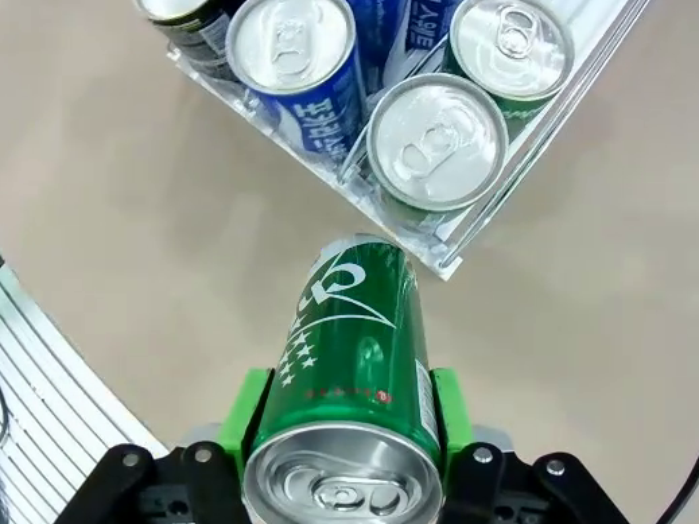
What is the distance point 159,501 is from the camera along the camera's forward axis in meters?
0.096

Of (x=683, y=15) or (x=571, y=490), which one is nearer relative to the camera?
(x=571, y=490)

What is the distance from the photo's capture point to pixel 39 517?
479 millimetres

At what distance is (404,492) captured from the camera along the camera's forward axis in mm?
104

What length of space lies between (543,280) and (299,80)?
8.32 inches

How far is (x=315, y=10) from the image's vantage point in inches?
6.91

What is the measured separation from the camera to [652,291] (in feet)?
0.973

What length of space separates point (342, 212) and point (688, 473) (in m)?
0.339

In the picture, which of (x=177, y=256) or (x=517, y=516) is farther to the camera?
(x=177, y=256)

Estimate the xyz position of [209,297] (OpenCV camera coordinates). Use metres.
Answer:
(-0.097, 0.024, 0.325)

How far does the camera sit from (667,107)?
297 millimetres

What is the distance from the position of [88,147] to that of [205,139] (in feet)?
0.339

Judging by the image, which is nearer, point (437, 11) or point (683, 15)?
point (437, 11)

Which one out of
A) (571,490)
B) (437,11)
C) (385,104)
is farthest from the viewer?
(437,11)

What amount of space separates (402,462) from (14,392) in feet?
1.904

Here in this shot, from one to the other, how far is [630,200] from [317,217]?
0.723ft

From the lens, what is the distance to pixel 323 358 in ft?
0.398

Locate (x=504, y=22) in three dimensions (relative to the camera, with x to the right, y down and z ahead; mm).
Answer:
(63, -96, 172)

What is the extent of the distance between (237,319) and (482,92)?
0.735 ft

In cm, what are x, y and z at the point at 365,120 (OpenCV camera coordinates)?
(1.0, -8.3, 27.8)

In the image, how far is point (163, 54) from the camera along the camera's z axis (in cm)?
33.3

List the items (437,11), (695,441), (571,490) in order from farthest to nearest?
(695,441) > (437,11) > (571,490)

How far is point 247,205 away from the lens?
324 millimetres
